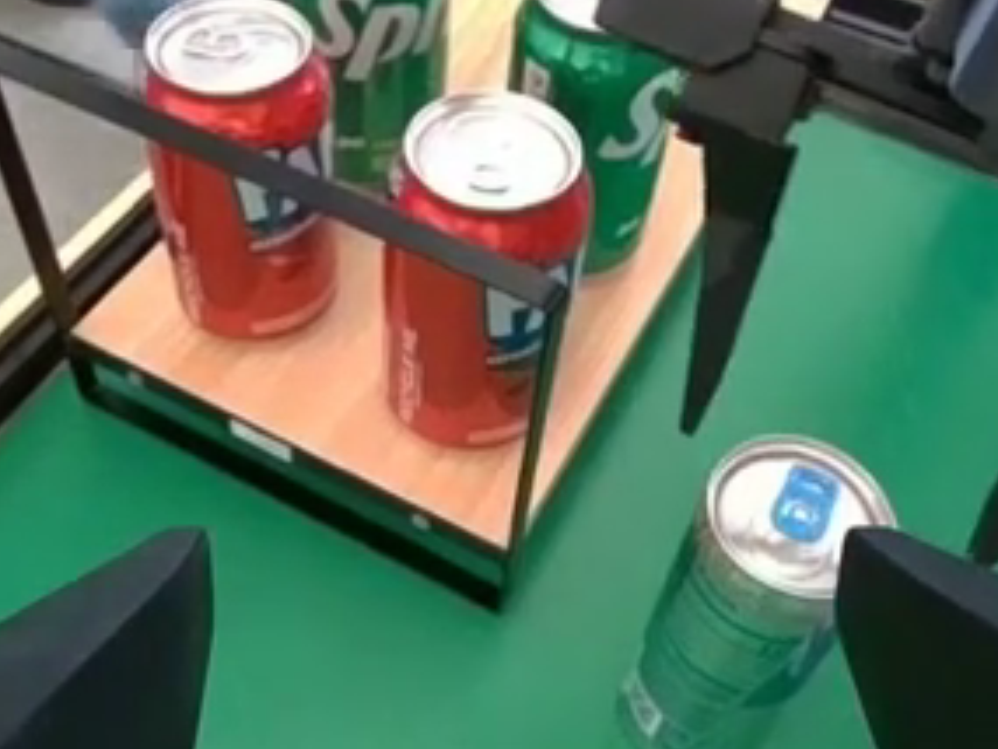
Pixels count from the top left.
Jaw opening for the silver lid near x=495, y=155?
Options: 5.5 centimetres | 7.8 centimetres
5.5 centimetres
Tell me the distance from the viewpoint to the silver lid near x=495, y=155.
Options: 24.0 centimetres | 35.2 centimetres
35.2 centimetres
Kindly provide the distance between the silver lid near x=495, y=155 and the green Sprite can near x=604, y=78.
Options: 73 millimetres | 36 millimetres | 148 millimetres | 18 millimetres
73 millimetres
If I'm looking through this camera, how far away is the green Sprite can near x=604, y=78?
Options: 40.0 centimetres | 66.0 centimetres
40.0 centimetres
